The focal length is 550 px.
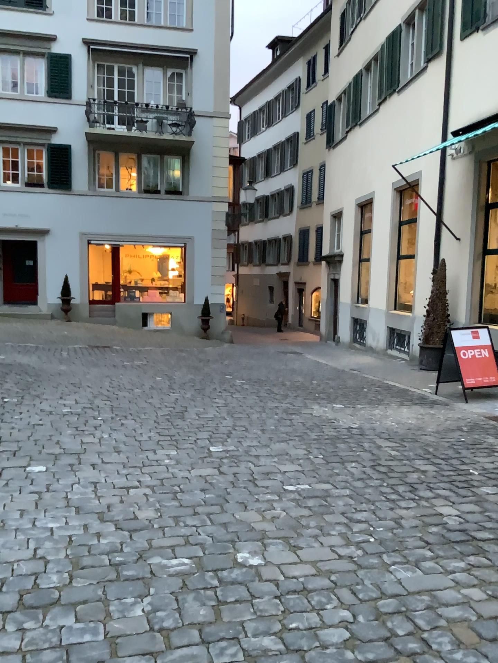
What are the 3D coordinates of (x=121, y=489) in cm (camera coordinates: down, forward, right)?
(102, 340, -78)

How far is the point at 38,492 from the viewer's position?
3262mm

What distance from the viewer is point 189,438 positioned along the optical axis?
4695mm

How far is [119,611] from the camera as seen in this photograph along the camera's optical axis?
2152 mm

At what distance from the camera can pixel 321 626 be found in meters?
2.14

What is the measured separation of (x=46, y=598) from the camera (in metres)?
2.21

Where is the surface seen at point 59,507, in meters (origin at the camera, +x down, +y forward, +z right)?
(1.02, 3.06, -1.04)

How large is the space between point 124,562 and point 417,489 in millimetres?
2071

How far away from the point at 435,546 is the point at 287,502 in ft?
2.93

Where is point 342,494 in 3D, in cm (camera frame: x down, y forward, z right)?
(110, 356, 61)

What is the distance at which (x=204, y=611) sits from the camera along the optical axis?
2178 mm

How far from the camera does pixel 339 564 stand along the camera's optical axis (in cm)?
262

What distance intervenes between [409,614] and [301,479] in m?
1.60

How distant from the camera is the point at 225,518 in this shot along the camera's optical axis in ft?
10.1

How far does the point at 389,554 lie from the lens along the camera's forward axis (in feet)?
9.04
